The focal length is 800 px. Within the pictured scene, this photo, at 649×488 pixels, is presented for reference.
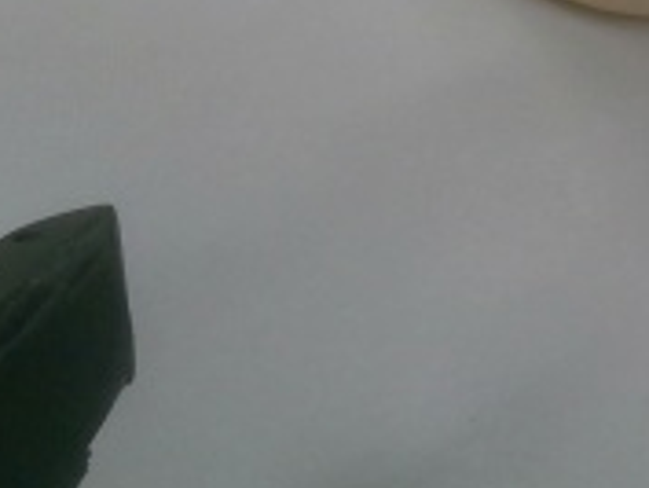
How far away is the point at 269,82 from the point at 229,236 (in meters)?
0.06

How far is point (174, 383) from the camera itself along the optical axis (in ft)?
0.53

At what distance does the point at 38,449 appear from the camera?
73 millimetres

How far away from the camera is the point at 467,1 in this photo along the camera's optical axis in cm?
25.4

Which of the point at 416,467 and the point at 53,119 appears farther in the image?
the point at 53,119

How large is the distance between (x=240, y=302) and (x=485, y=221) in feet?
0.20

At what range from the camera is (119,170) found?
0.650 ft

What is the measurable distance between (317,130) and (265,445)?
0.09 metres

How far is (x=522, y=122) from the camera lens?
0.22 metres

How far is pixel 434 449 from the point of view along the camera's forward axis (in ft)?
0.51

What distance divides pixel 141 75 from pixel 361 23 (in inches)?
2.68

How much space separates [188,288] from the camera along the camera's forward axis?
0.18 m

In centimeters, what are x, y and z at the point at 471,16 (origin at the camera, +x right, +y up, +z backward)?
(4.7, 7.3, -24.9)

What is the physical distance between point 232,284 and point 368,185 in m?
0.04

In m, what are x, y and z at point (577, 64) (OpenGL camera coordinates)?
(0.078, 0.055, -0.235)

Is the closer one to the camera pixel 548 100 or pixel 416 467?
pixel 416 467

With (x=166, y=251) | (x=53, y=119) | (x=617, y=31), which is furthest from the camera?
(x=617, y=31)

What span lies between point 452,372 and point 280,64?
4.23 inches

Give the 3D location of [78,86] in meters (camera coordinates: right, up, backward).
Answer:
(-0.065, 0.042, -0.217)

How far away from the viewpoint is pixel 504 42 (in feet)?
0.79

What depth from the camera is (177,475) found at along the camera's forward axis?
0.492 ft

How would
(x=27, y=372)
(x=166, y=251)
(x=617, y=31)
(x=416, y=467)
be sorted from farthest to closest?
(x=617, y=31), (x=166, y=251), (x=416, y=467), (x=27, y=372)

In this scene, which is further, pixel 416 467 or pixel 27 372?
pixel 416 467
